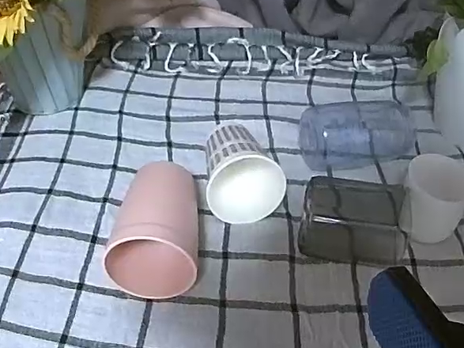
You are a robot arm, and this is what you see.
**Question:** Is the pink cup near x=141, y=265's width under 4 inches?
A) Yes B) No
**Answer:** A) Yes

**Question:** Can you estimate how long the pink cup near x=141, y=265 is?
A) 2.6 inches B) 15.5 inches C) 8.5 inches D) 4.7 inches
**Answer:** D) 4.7 inches

